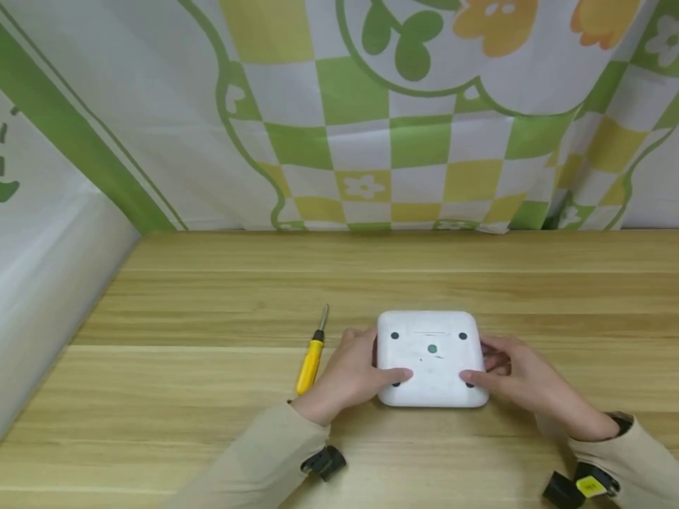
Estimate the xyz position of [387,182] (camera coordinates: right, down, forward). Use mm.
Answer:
(65, -106, 457)

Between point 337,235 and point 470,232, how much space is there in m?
0.235

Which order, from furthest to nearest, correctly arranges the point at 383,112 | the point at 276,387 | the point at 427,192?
1. the point at 427,192
2. the point at 276,387
3. the point at 383,112

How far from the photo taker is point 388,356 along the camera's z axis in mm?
417

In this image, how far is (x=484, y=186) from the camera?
0.459 meters

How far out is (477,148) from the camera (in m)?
0.415

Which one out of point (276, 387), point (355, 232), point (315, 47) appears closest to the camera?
point (315, 47)

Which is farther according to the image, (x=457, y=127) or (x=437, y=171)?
(x=437, y=171)

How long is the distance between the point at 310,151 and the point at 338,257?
0.208 m

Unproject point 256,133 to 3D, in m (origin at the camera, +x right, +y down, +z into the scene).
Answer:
(-0.096, -0.158, 0.418)

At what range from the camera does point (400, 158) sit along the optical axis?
1.413ft

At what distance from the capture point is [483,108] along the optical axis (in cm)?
37.6

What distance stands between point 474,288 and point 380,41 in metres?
0.368

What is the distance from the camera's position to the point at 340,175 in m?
0.453

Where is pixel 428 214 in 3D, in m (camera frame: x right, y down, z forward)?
(0.136, -0.068, 0.517)

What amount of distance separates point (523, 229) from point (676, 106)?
0.269 m

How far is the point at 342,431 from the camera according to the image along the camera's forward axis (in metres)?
0.390

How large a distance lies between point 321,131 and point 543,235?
43.2cm

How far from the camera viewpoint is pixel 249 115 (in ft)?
1.298

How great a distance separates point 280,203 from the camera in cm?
53.5

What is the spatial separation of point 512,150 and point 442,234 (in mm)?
211

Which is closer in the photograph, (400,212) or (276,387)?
(276,387)

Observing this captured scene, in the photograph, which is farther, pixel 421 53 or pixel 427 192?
pixel 427 192
